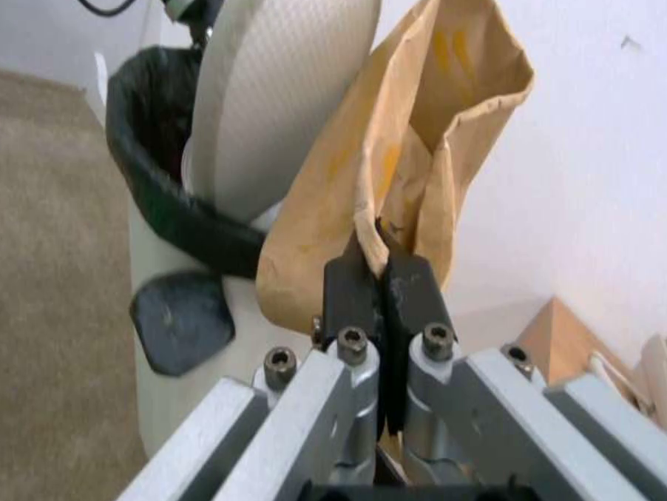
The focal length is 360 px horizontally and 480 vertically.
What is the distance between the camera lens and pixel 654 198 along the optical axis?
48.7 cm

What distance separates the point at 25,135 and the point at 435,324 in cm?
101.2

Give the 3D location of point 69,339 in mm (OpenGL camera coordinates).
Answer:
(-423, -107, -578)

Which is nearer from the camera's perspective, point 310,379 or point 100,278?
point 310,379

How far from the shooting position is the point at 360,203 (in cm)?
12.0

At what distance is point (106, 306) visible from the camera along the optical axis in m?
0.650

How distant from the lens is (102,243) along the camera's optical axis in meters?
0.731

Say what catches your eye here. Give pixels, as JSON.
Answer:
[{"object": "larger slipper", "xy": [279, 95]}]

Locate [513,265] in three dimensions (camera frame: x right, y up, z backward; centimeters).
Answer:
(29.3, -1.8, -58.3)

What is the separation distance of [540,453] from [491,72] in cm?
16.8

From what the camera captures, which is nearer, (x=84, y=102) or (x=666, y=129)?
(x=666, y=129)

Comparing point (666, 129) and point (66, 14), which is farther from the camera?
point (66, 14)

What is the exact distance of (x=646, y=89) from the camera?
1.587 ft

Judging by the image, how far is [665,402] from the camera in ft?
1.094

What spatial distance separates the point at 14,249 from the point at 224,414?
759 millimetres

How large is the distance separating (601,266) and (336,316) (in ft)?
1.888

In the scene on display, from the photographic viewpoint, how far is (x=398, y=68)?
136 mm

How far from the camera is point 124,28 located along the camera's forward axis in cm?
99.5
